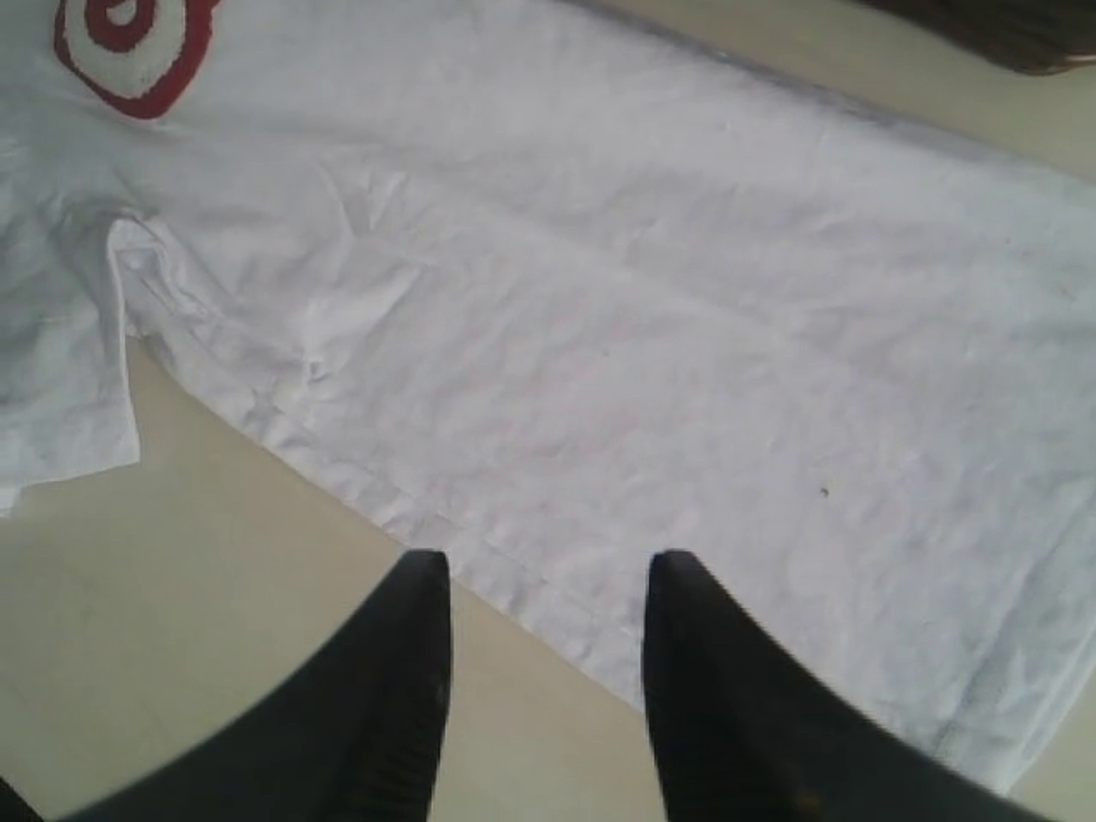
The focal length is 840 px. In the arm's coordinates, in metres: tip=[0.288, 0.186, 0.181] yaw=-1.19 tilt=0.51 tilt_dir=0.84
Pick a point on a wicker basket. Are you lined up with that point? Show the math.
Wicker basket: pixel (1030, 35)
Going straight down, the gripper lands at: (670, 518)
Error right in the image ≈ 0.126 m
Error up in the image ≈ 0.175 m
Image right, in the arm's axes = (cos(yaw), sin(yaw)) = (cos(-1.19), sin(-1.19)) = (0.372, -0.928)
Image up, in the arm's axes = (-sin(yaw), cos(yaw)) = (0.928, 0.372)
Move = error right × image right + error up × image up = 0.126 × (0.372, -0.928) + 0.175 × (0.928, 0.372) = (0.209, -0.052) m
Target = tip + move = (0.288, 0.186) + (0.209, -0.052) = (0.497, 0.134) m
Distance to move = √(0.209² + (-0.052)²) = 0.215 m
Lined up (within 0.02 m)? 0.215 ≥ 0.02, so no
